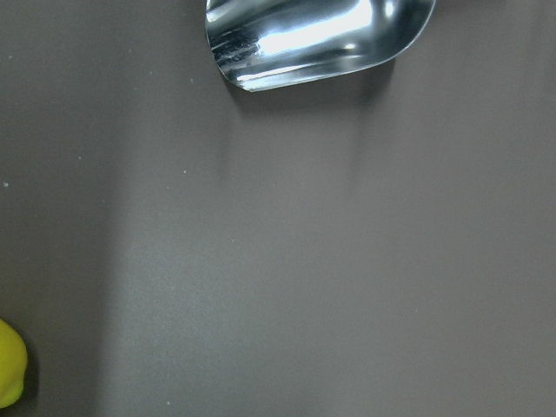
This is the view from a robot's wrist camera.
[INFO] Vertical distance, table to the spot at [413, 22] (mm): 35
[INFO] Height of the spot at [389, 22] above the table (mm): 29
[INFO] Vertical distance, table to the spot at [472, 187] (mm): 0
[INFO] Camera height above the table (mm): 297
